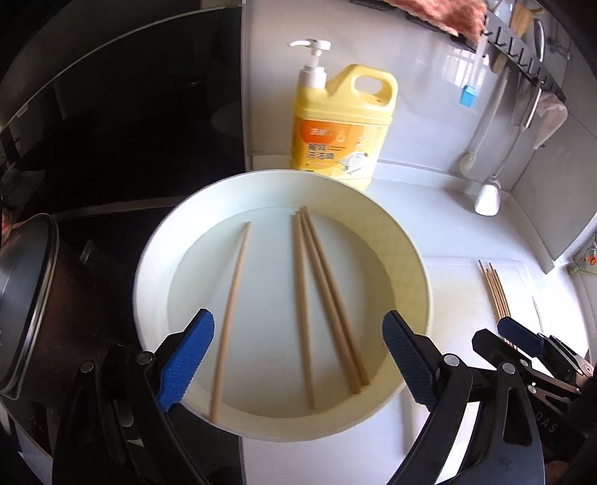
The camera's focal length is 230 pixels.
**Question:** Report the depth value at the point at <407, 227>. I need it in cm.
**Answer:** The depth is 35.6 cm.

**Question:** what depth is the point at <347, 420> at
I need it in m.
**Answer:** 0.132 m, roughly.

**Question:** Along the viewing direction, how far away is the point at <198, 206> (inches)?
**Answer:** It's roughly 10.0 in from the lens.

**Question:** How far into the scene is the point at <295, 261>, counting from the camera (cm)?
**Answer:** Somewhere near 26.9 cm.

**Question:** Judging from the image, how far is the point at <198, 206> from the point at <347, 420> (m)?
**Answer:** I get 0.267 m.

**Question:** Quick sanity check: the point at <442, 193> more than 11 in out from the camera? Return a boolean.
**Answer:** True

